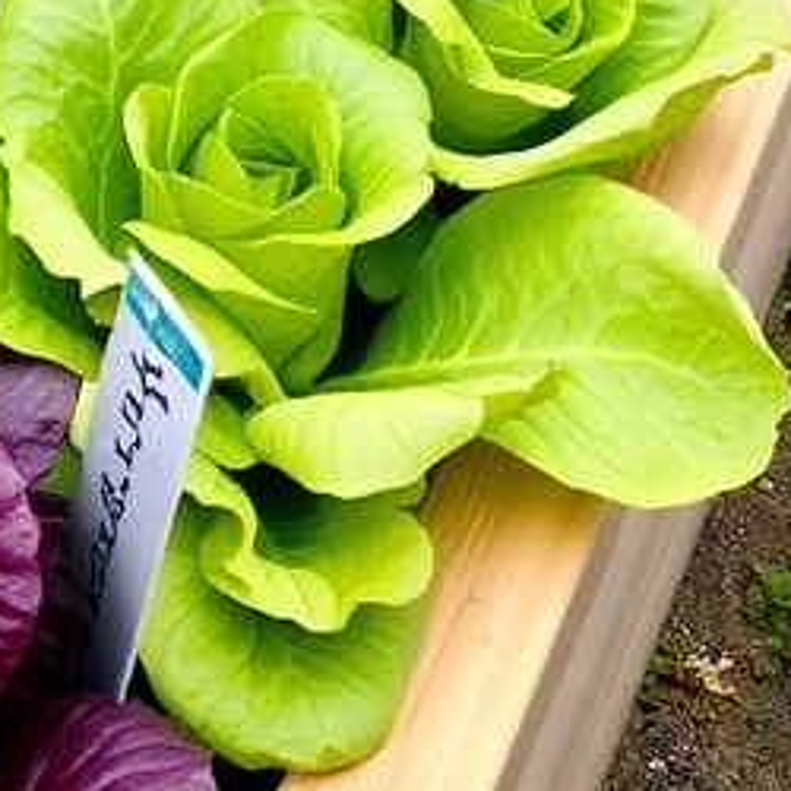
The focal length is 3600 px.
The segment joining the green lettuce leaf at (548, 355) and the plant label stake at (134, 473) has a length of 16.4 cm.
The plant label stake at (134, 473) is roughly 2.7 cm across.
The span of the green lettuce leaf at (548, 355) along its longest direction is 15.0 cm.
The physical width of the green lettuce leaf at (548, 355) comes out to 9.0 cm.
